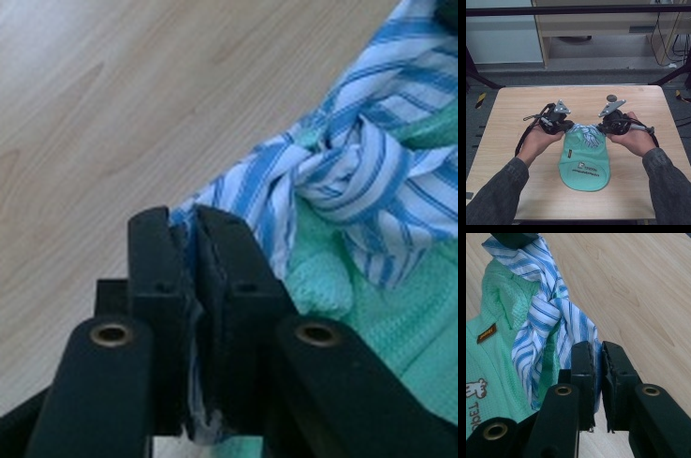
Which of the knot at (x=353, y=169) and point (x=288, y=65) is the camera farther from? point (x=288, y=65)
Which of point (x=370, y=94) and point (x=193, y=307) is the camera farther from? point (x=370, y=94)
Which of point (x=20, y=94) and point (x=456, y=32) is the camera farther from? point (x=20, y=94)
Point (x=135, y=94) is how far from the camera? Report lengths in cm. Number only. 28.2
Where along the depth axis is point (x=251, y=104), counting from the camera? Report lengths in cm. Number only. 28.4
